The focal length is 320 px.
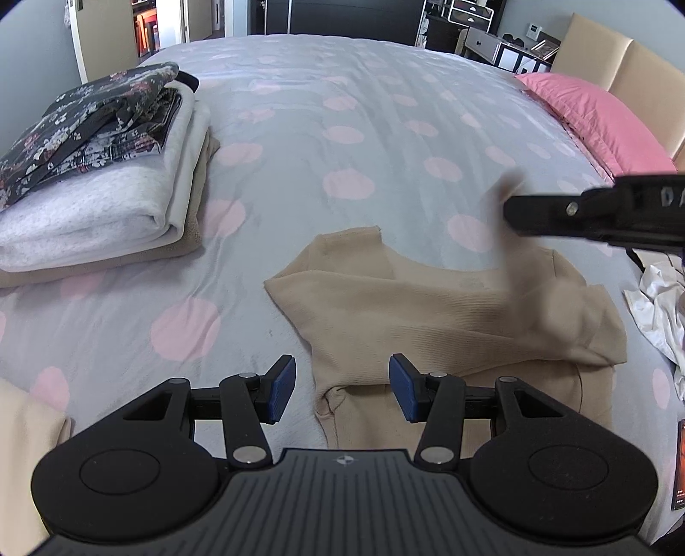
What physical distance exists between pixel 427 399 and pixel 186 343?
24.2cm

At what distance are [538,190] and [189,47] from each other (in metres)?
1.324

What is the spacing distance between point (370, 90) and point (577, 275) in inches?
23.78

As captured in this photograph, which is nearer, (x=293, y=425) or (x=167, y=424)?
(x=167, y=424)

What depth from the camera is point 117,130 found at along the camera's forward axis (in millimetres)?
198

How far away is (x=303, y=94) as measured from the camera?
1.962ft

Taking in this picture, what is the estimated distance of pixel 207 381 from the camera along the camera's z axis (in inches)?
9.82

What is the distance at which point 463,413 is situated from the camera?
2.96 inches

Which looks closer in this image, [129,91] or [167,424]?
[167,424]

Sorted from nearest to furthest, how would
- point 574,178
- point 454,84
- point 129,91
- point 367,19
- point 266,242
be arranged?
point 129,91 < point 266,242 < point 574,178 < point 454,84 < point 367,19

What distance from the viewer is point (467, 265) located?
1.201 feet

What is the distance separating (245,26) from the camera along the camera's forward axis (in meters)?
1.524

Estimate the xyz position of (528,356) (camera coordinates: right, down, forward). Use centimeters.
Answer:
(18.1, 7.0, 27.2)

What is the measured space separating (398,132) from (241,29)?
6.337 feet

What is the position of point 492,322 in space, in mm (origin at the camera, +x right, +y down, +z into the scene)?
(150, 37, 300)

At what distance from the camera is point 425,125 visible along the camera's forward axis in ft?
1.897

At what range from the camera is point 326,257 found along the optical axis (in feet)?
1.063

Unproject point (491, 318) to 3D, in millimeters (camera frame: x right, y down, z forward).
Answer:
(151, 34, 302)

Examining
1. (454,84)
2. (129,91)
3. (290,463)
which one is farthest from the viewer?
(454,84)

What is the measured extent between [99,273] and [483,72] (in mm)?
1443

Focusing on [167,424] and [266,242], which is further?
[266,242]

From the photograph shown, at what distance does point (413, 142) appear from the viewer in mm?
525

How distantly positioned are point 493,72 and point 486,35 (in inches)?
21.16
